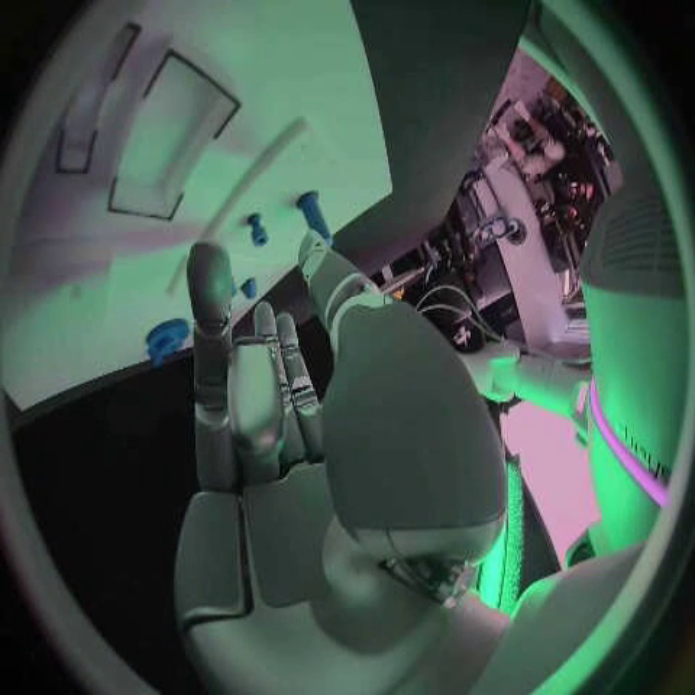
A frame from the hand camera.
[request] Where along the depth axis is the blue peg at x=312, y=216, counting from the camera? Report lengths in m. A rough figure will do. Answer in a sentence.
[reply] That's 0.15 m.
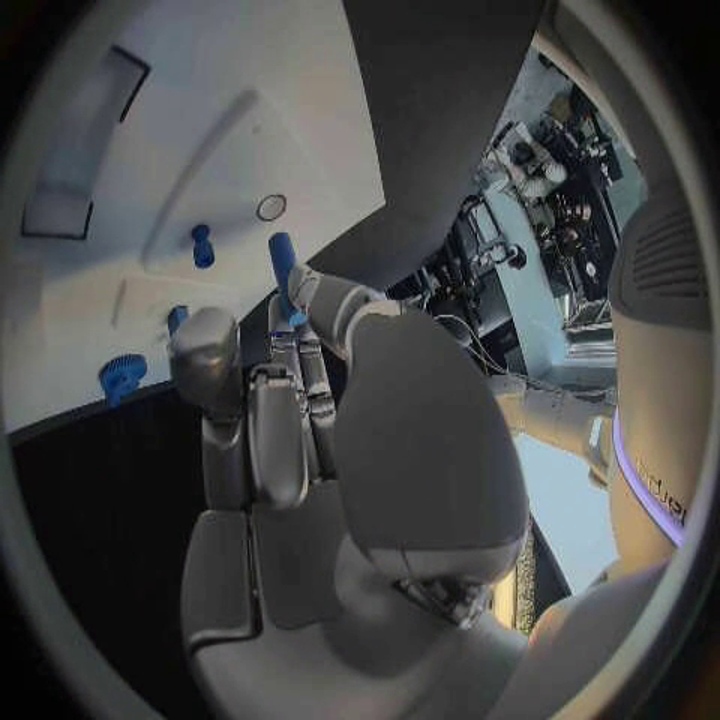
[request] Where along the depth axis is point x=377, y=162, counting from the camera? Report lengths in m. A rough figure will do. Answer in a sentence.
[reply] That's 0.14 m.
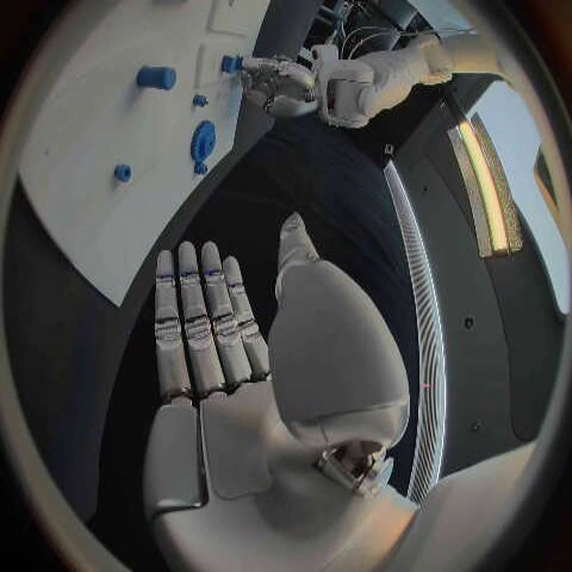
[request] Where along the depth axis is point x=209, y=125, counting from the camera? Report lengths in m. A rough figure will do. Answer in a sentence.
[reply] That's 0.20 m.
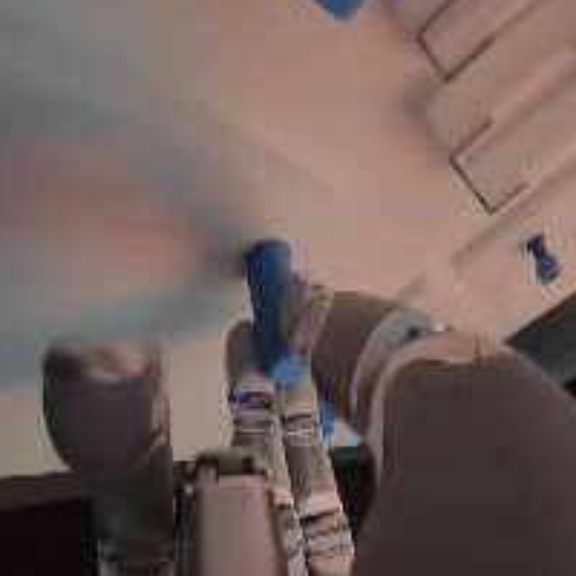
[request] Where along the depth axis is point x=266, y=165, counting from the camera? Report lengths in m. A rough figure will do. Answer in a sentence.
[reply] That's 0.13 m.
